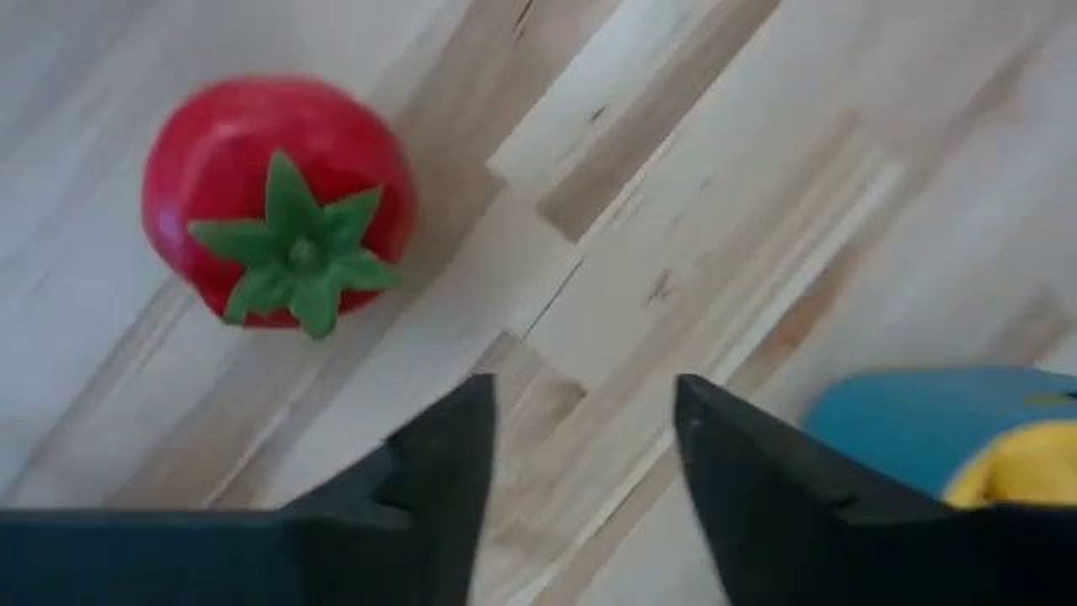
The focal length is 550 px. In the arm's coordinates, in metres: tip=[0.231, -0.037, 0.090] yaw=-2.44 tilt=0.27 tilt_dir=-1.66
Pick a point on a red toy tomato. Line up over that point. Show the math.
Red toy tomato: pixel (281, 201)
Going straight down, the gripper lands at: (518, 317)
Gap right in the picture: about -0.064 m
Gap up in the picture: about 0.041 m
Picture right, in the arm's axes = (cos(yaw), sin(yaw)) = (cos(-2.44), sin(-2.44)) = (-0.764, -0.645)
Picture up, in the arm's axes = (-sin(yaw), cos(yaw)) = (0.645, -0.764)
Move = gap right * picture right + gap up * picture up = -0.064 * (-0.764, -0.645) + 0.041 * (0.645, -0.764) = (0.075, 0.010) m
Goal = tip + move = (0.231, -0.037) + (0.075, 0.010) = (0.306, -0.027) m
Distance to move = sqrt(0.075^2 + 0.010^2) = 0.076 m
Lined up before moving (within 0.02 m)? 0.076 >= 0.02, so no
